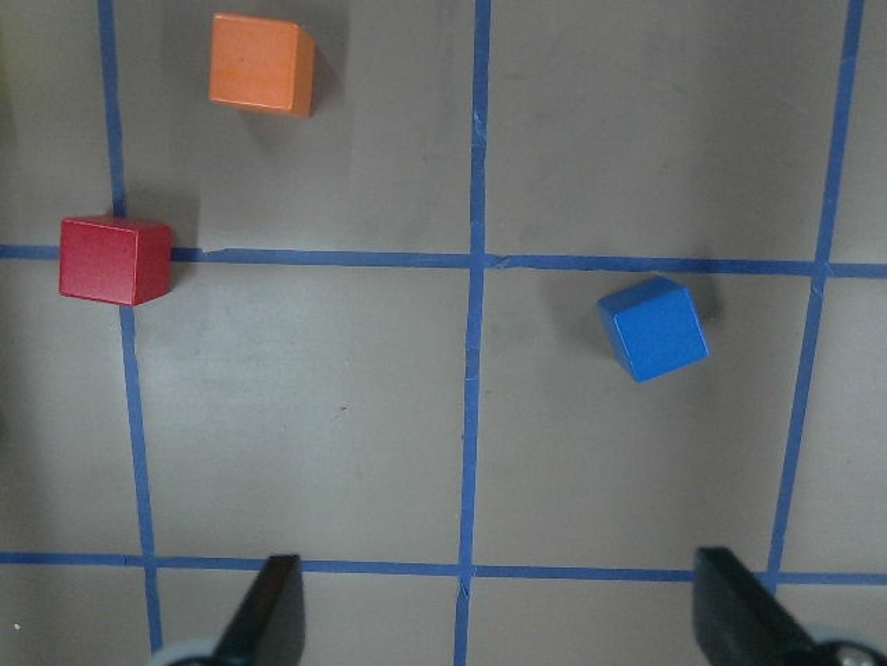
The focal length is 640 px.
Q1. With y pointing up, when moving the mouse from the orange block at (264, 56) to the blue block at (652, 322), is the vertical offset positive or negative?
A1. negative

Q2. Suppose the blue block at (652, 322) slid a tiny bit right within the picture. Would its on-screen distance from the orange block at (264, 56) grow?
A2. yes

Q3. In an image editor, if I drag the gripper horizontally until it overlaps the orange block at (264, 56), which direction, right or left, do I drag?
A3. left

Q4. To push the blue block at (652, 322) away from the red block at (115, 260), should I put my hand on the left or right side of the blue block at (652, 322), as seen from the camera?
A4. left

